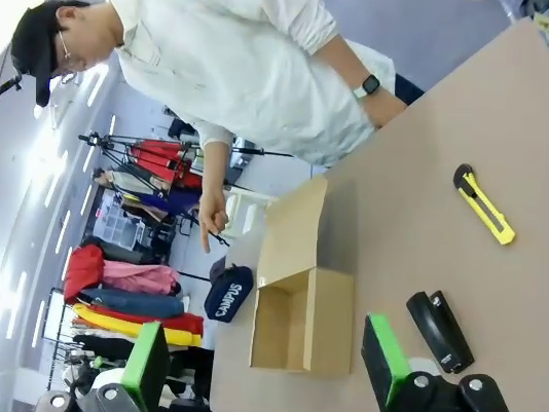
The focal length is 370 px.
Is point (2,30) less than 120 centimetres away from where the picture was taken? no
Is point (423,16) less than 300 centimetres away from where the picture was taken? yes
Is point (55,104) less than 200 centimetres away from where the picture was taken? no
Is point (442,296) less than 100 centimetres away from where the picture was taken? yes
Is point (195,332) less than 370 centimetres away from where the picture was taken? yes
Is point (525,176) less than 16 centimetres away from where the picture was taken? no
